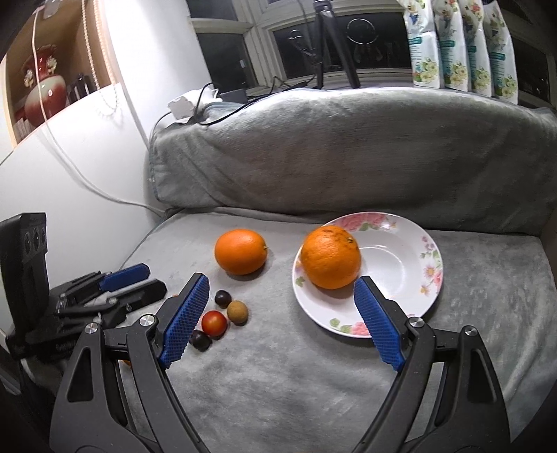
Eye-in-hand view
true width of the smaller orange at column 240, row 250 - 0.073 m
